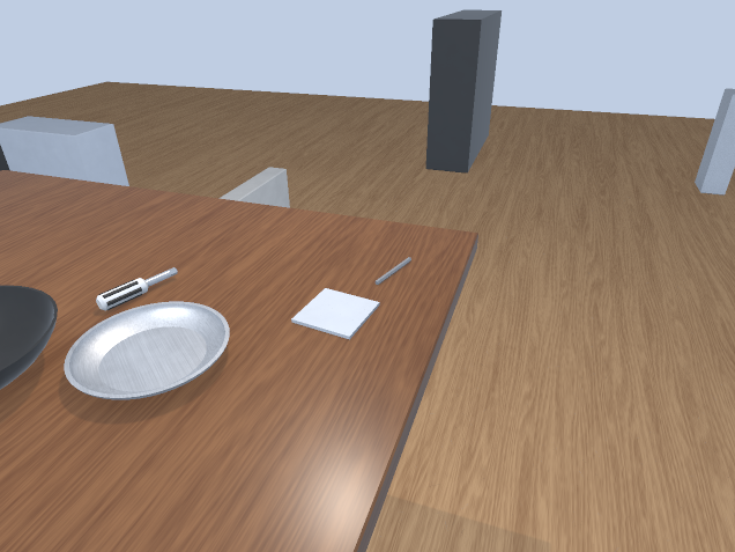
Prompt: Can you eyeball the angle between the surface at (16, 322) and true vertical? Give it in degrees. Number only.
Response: 49

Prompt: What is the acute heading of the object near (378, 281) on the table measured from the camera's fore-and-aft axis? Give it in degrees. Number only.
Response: 37

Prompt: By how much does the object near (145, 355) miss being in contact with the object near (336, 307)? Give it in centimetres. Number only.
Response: 7.0

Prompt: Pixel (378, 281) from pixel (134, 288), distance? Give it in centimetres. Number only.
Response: 29.2

